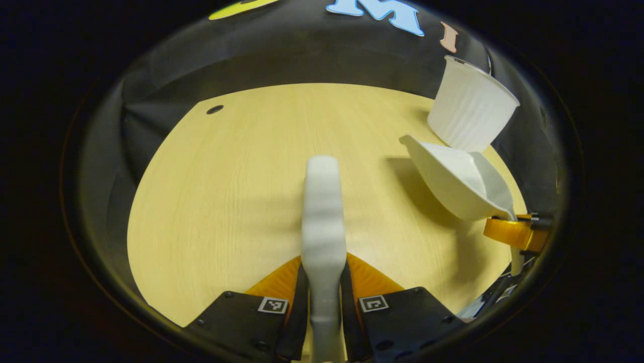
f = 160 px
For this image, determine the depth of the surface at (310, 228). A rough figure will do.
Close to 12cm.
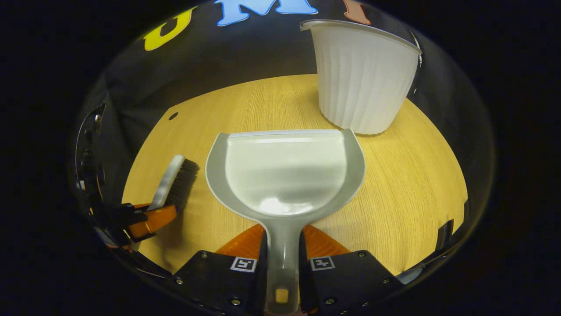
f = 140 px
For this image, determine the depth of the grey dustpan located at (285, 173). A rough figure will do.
Close to 18cm.
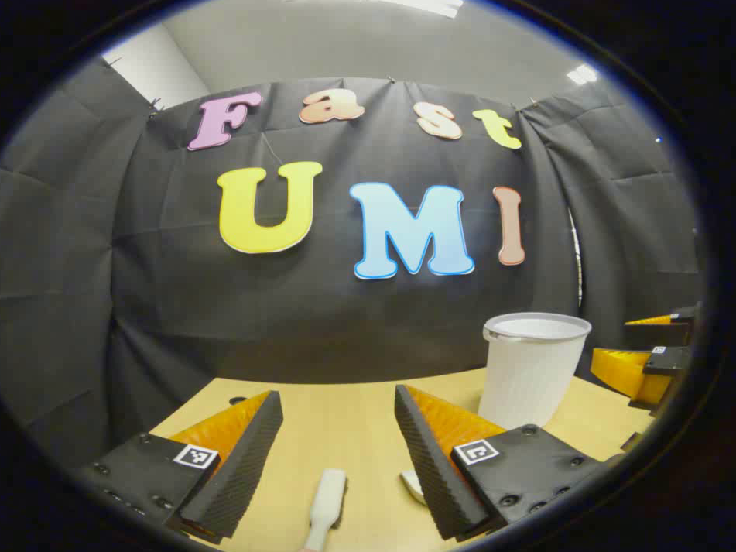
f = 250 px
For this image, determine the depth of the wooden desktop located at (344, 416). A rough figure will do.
Close to 51cm.
